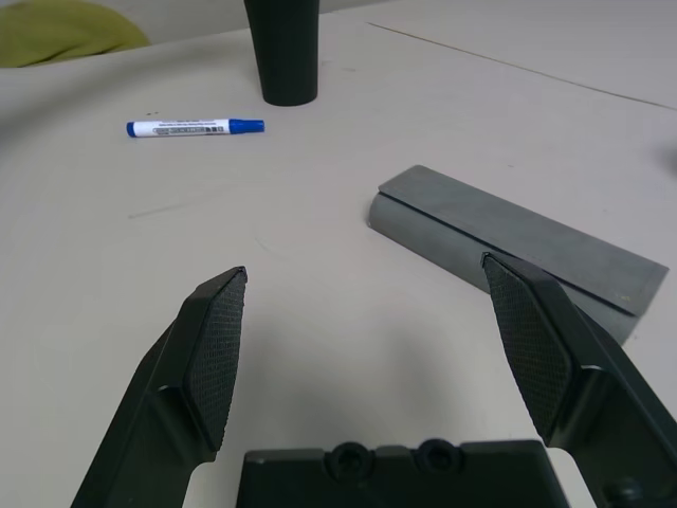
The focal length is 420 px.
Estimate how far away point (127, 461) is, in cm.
6.8
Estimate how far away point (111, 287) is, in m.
0.23
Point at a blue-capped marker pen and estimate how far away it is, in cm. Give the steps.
Pixel: (229, 126)
Endpoints: (126, 129), (263, 126)
Span in pixels = √((263 - 126)² + (129 - 126)²) = 137 px
True span ≈ 11.8 cm
Distance from the camera = focal length · true span / span in pixels = 420 · 11.8 / 137 = 36.2 cm
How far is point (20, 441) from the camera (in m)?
0.17
